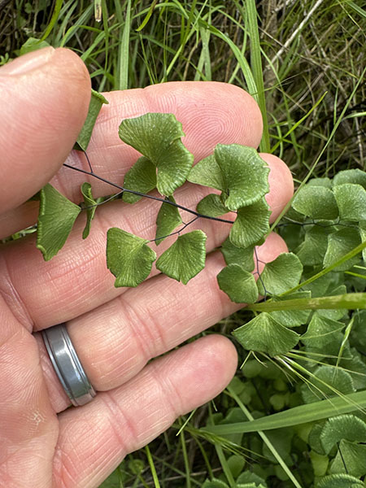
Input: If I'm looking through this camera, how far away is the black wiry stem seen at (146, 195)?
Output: 7.2 in.
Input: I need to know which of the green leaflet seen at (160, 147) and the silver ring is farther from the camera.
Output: The silver ring.
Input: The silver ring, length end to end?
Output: 0.9 in.
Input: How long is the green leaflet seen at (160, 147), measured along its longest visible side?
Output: 0.8 in.
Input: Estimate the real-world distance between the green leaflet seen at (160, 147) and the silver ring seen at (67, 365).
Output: 2.7 in.
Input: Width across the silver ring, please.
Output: 0.3 in.
